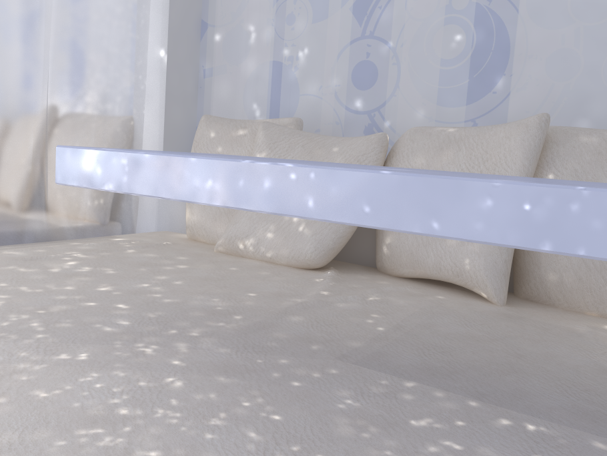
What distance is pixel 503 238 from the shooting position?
595 millimetres

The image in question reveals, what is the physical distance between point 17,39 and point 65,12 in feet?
0.74

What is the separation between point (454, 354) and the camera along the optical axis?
3.70 ft

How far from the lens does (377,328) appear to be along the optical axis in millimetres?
1267

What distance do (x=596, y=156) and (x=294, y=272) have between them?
2.93 ft

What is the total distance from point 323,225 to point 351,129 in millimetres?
591

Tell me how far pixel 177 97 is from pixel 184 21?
0.33 metres

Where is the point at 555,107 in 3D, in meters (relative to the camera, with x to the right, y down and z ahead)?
(0.80, -0.38, 1.88)

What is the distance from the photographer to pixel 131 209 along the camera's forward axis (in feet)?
8.29

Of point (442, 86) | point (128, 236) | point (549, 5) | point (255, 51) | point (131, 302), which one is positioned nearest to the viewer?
point (131, 302)

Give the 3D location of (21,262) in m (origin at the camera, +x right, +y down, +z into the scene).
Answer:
(-0.80, 0.10, 1.67)

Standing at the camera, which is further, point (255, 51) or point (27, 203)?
point (255, 51)

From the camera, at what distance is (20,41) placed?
2.03 m

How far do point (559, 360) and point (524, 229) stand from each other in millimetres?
675

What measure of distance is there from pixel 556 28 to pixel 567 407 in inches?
53.3

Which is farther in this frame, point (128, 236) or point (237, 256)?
point (128, 236)

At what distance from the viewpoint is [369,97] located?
2.22m

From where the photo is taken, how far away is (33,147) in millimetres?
2128

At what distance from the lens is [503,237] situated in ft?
1.95

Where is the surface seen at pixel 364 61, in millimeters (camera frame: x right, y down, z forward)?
(230, -629, 2225)

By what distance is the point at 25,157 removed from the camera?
2.09 metres

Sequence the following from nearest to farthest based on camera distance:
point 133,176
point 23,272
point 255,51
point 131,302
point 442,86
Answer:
point 133,176 < point 131,302 < point 23,272 < point 442,86 < point 255,51

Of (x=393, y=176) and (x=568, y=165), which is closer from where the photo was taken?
(x=393, y=176)
